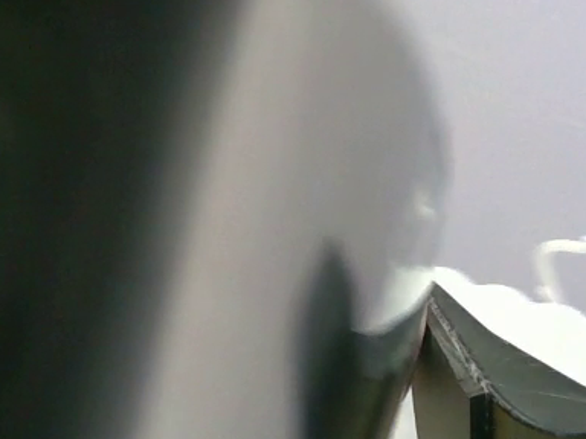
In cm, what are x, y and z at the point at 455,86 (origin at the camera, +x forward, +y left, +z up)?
(47.6, -11.9, 9.8)

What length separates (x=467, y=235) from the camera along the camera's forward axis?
529mm

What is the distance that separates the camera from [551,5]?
1.356ft

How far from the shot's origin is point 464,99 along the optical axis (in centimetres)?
47.8

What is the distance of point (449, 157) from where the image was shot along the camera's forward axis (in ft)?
1.640

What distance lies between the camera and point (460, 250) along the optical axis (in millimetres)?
539

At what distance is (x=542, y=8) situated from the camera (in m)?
0.418

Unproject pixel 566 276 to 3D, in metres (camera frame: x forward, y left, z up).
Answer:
(0.497, -0.211, -0.044)

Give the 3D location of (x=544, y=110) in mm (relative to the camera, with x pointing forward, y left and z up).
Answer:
(448, -174, 76)

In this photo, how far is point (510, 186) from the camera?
489mm

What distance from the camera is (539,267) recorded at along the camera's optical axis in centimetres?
50.4

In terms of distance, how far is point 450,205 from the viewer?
0.521 m
